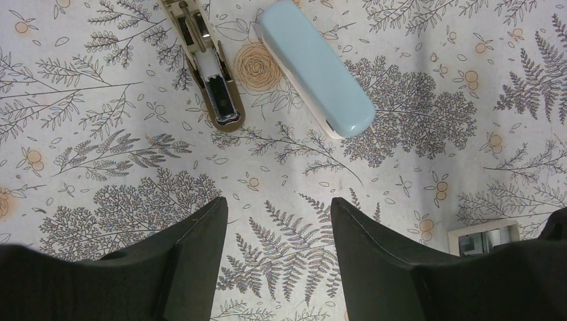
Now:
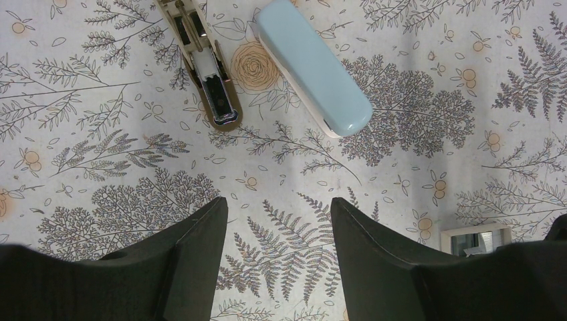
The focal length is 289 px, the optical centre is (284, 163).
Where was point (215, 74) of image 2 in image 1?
[218, 75]
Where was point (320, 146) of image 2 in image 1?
[322, 147]
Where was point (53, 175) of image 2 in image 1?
[55, 175]
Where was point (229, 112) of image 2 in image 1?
[231, 112]
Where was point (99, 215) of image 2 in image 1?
[101, 214]
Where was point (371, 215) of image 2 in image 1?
[372, 215]
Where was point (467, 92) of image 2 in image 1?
[469, 94]
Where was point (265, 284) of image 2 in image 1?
[266, 285]
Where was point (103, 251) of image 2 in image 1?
[105, 251]
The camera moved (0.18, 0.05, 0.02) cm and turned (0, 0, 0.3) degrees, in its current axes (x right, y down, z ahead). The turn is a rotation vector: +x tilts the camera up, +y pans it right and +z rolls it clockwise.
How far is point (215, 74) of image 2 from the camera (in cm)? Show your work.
Same point in image 1: (218, 75)
Lens distortion: small
With the camera's turn undone = (218, 75) rotated by (0, 0, -0.3) degrees = (218, 75)
Disparity in x = 218 - 215 = 3 px, too small to triangulate
Estimated depth ≈ 20.8 cm
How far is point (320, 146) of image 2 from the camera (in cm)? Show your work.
Same point in image 1: (322, 147)
Lens distortion: small
With the camera's turn undone = (322, 147) rotated by (0, 0, -0.3) degrees = (322, 147)
Disparity in x = 322 - 320 = 2 px, too small to triangulate
Estimated depth ≈ 23.9 cm
